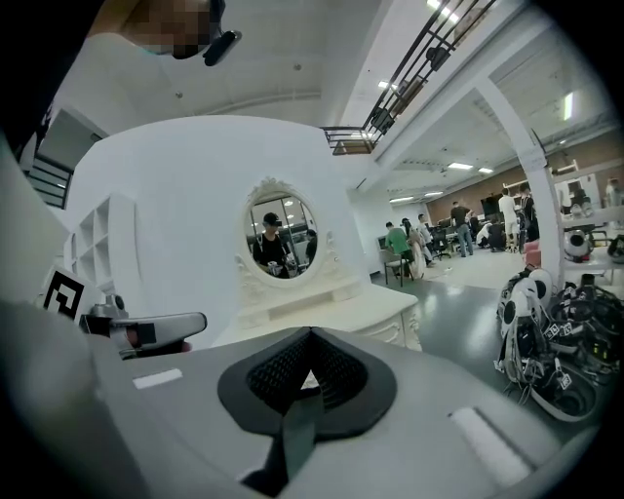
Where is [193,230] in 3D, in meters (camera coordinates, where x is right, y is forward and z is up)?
(-0.761, 0.788, 0.140)

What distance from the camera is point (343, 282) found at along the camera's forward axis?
0.847 m

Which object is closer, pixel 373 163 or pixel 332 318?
pixel 332 318

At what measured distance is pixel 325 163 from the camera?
0.949 meters

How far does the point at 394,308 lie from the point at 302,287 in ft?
1.672

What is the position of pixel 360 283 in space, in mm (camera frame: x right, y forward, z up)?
(270, 799, -174)

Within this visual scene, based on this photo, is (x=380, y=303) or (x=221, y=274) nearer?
(x=380, y=303)

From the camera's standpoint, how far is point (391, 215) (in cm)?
395.2

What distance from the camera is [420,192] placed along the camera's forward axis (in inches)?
164.33

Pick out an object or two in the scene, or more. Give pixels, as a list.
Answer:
- oval mirror (281, 238)

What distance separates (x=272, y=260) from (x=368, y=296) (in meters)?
0.594

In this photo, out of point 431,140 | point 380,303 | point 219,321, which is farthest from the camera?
point 431,140

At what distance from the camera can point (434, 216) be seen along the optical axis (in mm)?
4351

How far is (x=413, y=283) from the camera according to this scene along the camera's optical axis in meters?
2.641

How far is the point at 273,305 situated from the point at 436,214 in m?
6.063

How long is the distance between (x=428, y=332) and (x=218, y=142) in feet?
8.324

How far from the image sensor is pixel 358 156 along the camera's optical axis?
104.17 inches

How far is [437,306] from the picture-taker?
1.565 metres
